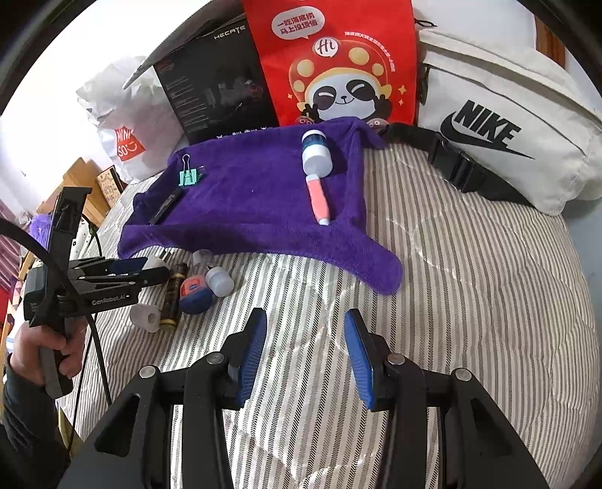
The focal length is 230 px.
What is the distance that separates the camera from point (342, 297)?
7.59 inches

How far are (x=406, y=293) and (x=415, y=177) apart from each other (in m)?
0.163

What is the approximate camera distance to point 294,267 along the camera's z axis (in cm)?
21.9

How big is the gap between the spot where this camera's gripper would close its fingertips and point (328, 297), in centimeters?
6.9

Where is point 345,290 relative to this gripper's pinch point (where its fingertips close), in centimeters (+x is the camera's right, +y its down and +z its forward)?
(3.3, -0.6, 6.6)

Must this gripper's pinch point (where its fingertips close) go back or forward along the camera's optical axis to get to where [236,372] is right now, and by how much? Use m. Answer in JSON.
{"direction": "back", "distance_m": 0.059}

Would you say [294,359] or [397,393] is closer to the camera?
[397,393]

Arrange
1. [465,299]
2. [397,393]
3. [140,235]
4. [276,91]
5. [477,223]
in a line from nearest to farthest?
[397,393]
[465,299]
[477,223]
[140,235]
[276,91]

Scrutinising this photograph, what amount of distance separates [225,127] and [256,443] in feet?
1.562

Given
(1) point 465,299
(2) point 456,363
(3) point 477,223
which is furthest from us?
(3) point 477,223

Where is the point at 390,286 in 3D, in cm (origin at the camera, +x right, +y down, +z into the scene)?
(6.9, 2.5, 17.8)

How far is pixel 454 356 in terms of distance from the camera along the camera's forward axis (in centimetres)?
14.3

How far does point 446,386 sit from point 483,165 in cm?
30.4

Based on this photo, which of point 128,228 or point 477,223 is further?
point 128,228

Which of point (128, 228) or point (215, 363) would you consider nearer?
point (215, 363)

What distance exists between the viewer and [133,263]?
0.232m

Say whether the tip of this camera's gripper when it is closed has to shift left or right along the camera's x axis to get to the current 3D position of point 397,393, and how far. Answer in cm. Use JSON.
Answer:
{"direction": "right", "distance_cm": 2.8}

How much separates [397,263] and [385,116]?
10.23 inches

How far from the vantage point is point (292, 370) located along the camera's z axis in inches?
6.55

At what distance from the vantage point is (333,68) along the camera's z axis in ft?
0.814

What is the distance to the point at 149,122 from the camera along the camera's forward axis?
0.318 m

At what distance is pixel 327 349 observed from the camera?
171mm

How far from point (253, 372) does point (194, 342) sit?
0.146 metres

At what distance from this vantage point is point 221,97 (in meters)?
0.322

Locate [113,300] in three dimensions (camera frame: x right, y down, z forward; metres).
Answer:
(-0.164, 0.038, 0.144)

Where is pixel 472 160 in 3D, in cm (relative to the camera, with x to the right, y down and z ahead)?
(19.4, -11.1, 20.2)

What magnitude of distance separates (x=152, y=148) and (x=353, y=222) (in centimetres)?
44.2
